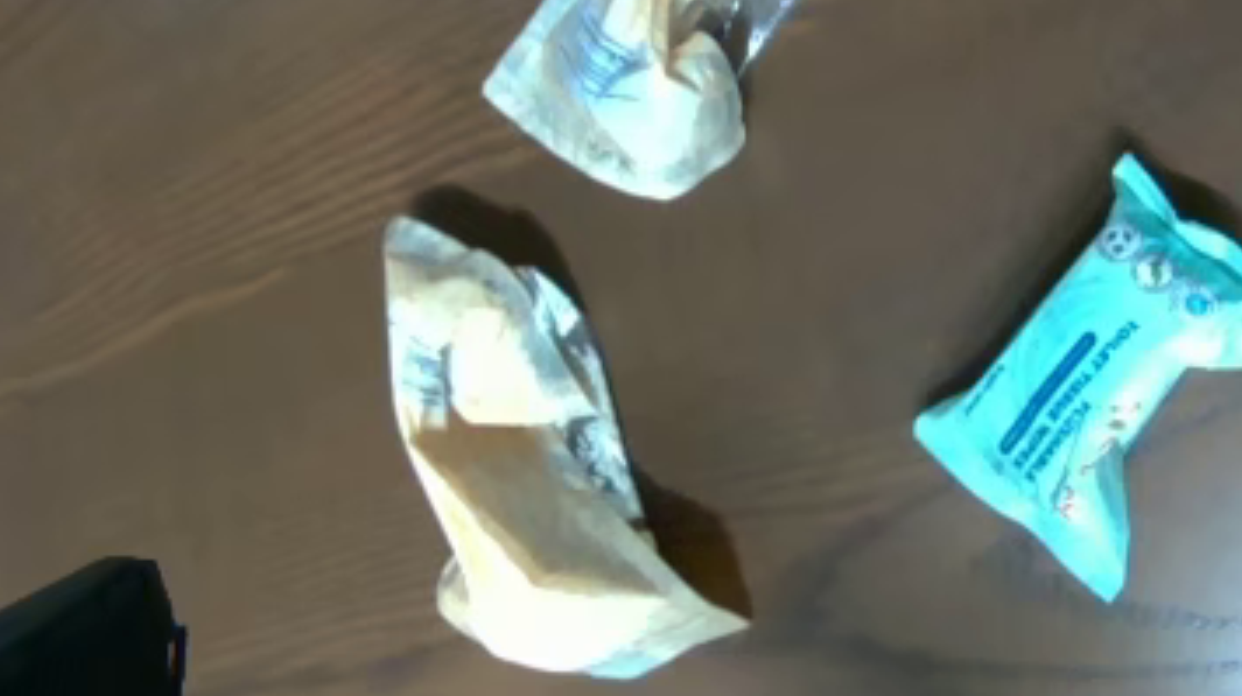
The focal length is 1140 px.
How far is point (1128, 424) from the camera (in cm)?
35.2
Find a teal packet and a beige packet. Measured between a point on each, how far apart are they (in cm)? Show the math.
Teal packet: pixel (1166, 306), depth ≈ 34.4 cm
Beige packet: pixel (558, 585), depth ≈ 42.8 cm
Offset across the image ≈ 22.5 cm
Depth offset = 42.8 - 34.4 = 8.4 cm
Total distance = sqrt(offset across the image^2 + depth offset^2) = sqrt(22.5^2 + 8.4^2) = 24.0 cm
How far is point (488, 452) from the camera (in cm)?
46.1
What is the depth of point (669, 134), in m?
0.426
